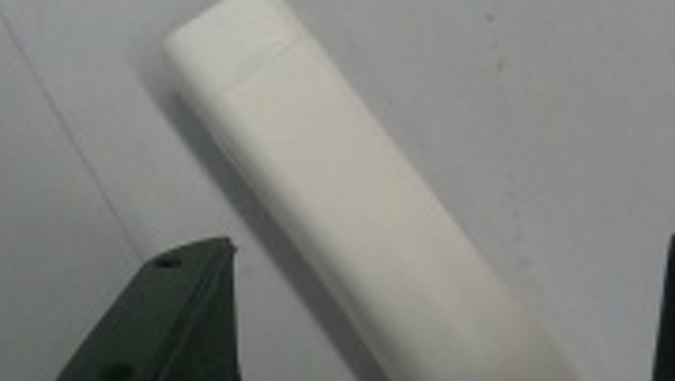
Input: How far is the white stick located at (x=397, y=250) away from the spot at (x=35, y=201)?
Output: 60 mm
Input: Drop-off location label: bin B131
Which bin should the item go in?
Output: The item should go in bin B131.
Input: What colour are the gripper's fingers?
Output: Dark green or black
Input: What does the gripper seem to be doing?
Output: Reaching to pick something up
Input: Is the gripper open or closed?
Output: Open
